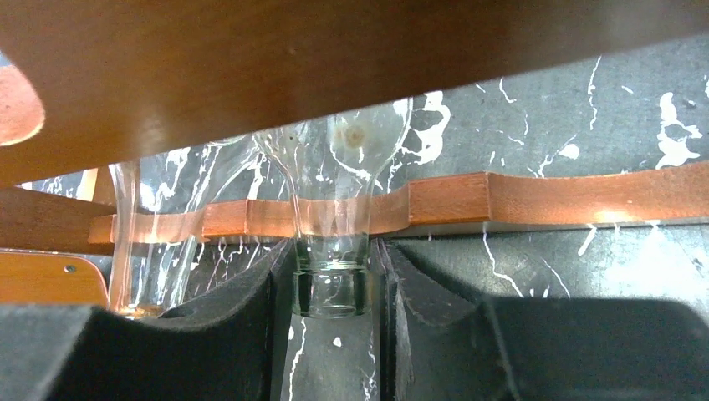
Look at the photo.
[request] Guess how far the spot at pixel column 585, row 82 is from the lens. Measure in cm. Leave out the unit.
[reply] 14.1
[request] Could you estimate how far the spot at pixel column 619, row 237 is from the camera? Measure in cm. Leave out the unit.
[reply] 12.5
[request] Distance from camera: which is greater, the spot at pixel column 486, row 221 or the spot at pixel column 451, row 253?
[reply] spot at pixel column 451, row 253
[request] Not the pixel distance, the real one: how far is the spot at pixel column 668, row 159 from the spot at pixel column 585, row 82? Measure in cm. Leave out the unit.
[reply] 4.1
